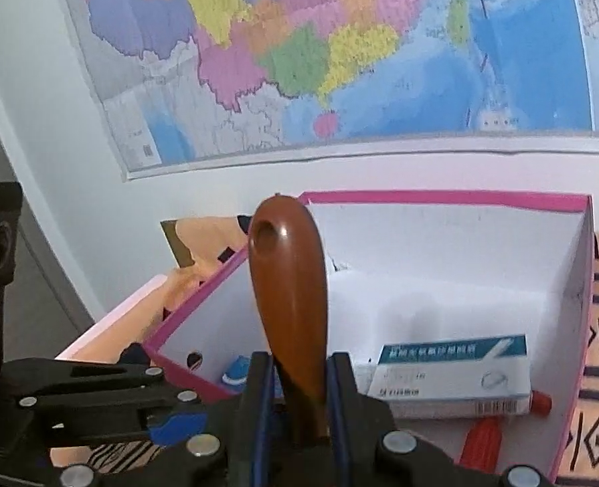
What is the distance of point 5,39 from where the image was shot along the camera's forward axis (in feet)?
2.83

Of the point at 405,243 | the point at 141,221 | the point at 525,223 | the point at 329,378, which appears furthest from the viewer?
the point at 141,221

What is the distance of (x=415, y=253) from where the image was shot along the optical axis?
40.1 cm

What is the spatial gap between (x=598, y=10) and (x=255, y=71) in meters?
0.37

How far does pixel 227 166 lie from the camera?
1.899ft

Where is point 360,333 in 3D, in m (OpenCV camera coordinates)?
(0.058, 0.085, 0.383)

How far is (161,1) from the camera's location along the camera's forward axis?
0.47 metres

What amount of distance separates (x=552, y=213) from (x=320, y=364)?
0.884ft

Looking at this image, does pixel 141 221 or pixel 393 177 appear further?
pixel 141 221

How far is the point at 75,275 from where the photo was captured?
138.4 centimetres

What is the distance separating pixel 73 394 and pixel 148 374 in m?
0.03

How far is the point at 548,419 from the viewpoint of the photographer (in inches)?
9.13

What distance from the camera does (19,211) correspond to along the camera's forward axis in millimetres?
130

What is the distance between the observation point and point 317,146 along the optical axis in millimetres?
463

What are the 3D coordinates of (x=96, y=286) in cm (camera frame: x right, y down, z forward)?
(-72.6, 14.9, 134.3)

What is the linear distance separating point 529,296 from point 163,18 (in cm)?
56.2

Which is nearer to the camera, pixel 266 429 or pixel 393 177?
pixel 266 429
